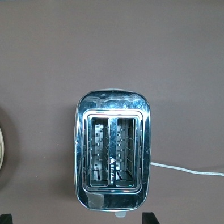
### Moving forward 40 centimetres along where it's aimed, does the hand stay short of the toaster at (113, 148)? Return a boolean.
false

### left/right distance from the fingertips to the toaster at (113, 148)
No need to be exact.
The lateral shift required before the jaws line up with the toaster at (113, 148) is 6 centimetres to the right.

